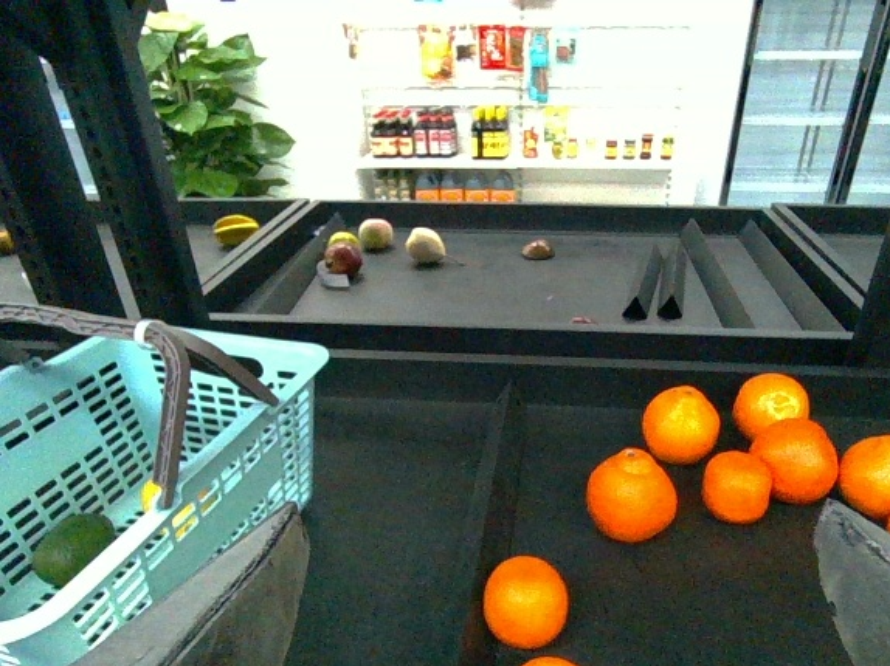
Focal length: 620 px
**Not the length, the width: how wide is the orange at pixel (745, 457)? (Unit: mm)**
~71 millimetres

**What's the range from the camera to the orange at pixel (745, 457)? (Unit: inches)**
~27.2 inches

